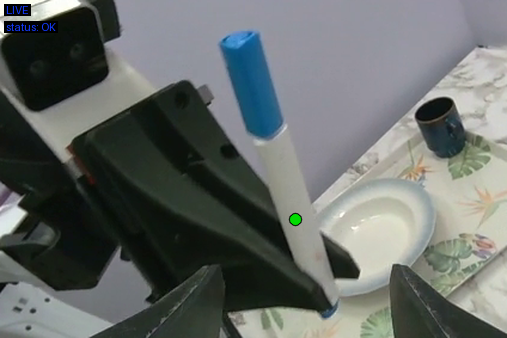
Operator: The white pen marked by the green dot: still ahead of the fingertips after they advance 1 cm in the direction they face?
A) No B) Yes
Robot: B
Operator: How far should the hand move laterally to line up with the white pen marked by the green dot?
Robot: left: 0.4 cm
